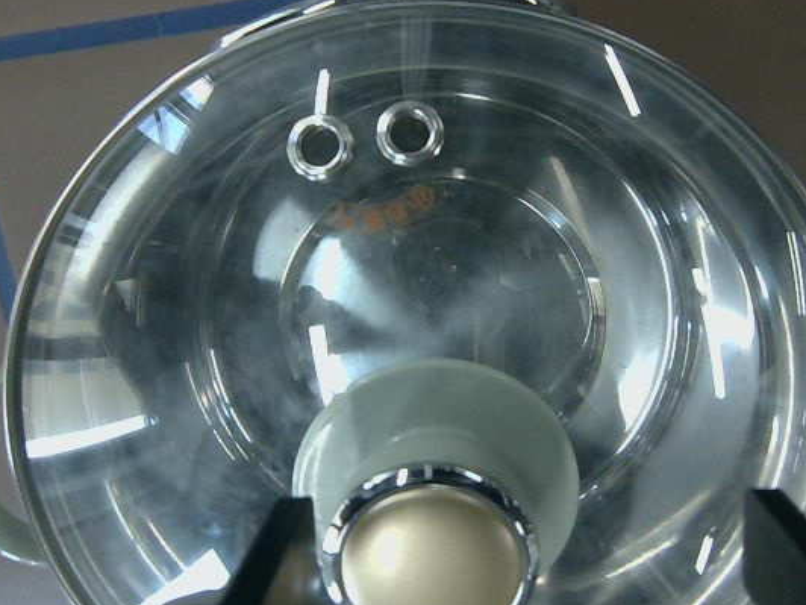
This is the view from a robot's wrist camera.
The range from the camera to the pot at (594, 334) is 9.7 inches.
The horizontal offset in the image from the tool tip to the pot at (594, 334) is 1.2 inches to the right.
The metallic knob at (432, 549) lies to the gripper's left.
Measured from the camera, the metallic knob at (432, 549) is 5.5 inches away.
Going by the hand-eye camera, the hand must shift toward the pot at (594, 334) up.
